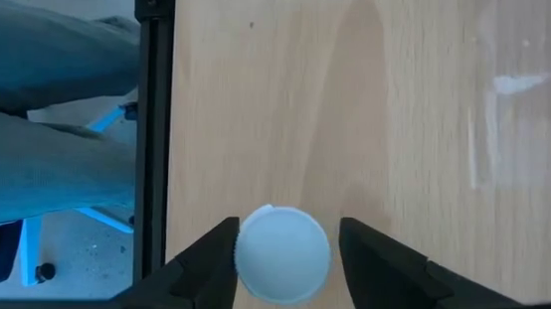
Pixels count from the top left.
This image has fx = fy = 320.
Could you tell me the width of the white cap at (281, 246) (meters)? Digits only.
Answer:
0.025
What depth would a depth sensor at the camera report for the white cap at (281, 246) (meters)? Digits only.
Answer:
0.087
